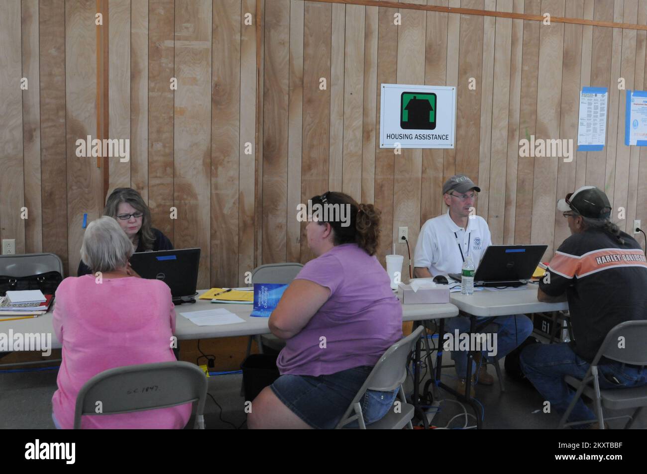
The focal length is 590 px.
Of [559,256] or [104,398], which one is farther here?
[559,256]

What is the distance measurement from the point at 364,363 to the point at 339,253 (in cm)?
48

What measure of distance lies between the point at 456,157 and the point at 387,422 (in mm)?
2999

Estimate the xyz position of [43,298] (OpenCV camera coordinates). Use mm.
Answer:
(-1462, 322, 3082)

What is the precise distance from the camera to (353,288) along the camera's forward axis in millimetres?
2455

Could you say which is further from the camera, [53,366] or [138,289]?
[53,366]

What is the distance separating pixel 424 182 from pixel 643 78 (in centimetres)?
240

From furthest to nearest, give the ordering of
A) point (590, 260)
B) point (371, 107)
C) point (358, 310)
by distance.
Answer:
point (371, 107)
point (590, 260)
point (358, 310)

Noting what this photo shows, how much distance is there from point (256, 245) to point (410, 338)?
7.58ft

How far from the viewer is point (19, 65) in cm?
392

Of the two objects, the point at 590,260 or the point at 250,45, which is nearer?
the point at 590,260

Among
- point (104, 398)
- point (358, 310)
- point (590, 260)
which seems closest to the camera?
point (104, 398)

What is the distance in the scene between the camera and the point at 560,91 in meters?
5.26

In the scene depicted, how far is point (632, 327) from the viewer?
2.75m

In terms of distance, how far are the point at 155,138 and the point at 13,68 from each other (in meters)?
1.00

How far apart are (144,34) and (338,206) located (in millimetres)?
2344

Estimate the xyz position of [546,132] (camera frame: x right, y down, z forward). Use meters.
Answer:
(1.99, -0.93, 5.25)

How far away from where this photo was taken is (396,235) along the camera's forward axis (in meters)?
4.94

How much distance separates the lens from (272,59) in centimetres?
446

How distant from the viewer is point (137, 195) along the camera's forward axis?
12.2 ft

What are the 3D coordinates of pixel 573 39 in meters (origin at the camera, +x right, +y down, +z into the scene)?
(2.22, -1.76, 5.24)

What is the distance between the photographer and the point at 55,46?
3.96 metres
